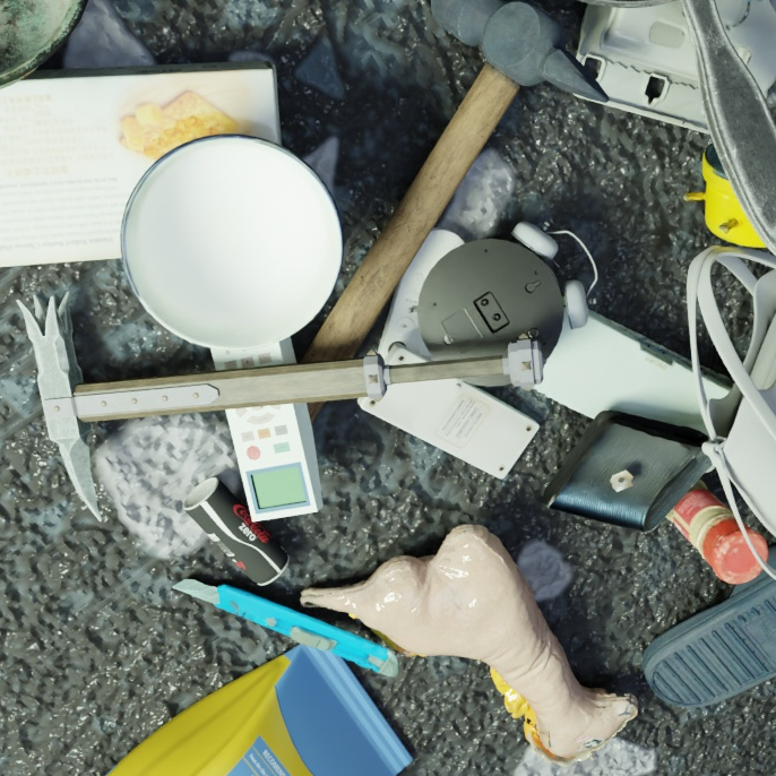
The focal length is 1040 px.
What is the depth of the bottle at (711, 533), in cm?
77.6
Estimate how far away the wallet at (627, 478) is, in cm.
76.1
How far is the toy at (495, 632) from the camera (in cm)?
80.7
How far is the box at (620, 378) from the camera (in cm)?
75.3
